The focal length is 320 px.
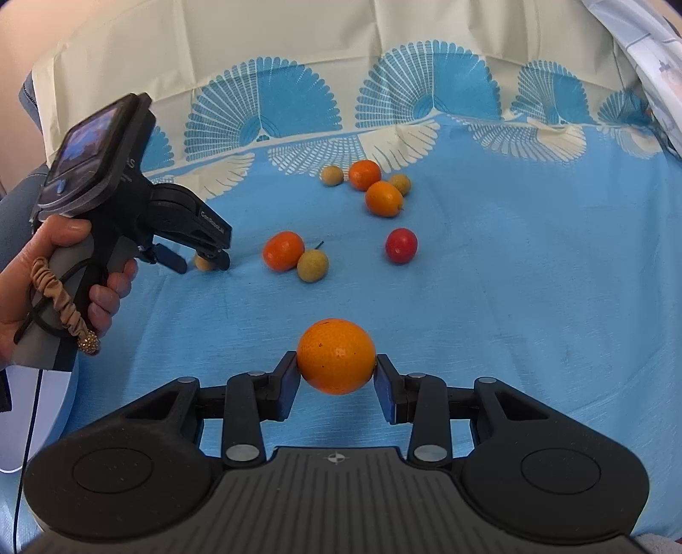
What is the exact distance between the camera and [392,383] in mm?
101

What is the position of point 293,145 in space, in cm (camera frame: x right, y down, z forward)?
(-7.0, -22.1, 46.6)

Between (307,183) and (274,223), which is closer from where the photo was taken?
(274,223)

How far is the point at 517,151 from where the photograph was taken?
14.96 inches

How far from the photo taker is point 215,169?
0.456 metres

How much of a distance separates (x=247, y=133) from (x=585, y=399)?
0.551m

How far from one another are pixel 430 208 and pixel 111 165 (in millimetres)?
287

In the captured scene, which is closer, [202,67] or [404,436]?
[404,436]

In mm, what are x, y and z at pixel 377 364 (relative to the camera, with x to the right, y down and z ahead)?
(16, 32, 127)

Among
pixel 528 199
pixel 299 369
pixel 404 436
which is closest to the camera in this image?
pixel 299 369

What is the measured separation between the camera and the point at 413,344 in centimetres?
21.1

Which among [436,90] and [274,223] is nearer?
[274,223]

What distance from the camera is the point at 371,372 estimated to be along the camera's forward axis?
0.423 ft

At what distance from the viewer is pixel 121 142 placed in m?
0.139

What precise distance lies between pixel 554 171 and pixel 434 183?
7.26 inches

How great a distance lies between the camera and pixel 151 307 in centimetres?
28.4

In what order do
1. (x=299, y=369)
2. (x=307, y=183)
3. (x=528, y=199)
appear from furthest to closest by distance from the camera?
(x=307, y=183) → (x=528, y=199) → (x=299, y=369)

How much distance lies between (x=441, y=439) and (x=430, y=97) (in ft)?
1.771

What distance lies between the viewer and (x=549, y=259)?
0.779 ft

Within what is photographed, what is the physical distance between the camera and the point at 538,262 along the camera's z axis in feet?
0.783

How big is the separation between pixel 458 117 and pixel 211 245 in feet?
1.354

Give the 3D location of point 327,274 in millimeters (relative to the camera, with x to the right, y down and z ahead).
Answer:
(-9, -10, 275)

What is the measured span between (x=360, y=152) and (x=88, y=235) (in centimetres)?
35.0
